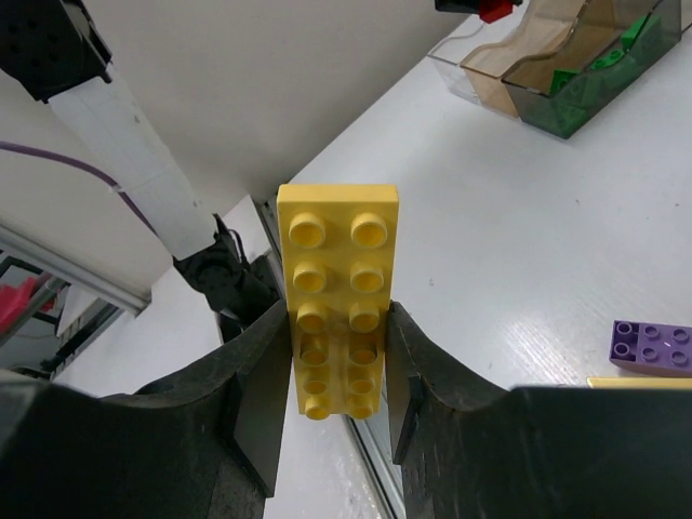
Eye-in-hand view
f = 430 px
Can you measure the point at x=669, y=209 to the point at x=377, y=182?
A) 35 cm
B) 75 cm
A)
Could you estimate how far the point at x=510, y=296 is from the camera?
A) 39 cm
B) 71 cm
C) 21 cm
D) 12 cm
A)
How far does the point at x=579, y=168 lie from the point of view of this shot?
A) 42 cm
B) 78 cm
A)
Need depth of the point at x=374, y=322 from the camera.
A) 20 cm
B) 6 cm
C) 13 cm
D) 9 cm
C)
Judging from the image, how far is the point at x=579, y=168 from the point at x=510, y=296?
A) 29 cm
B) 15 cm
B)
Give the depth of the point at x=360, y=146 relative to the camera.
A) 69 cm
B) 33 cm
A)
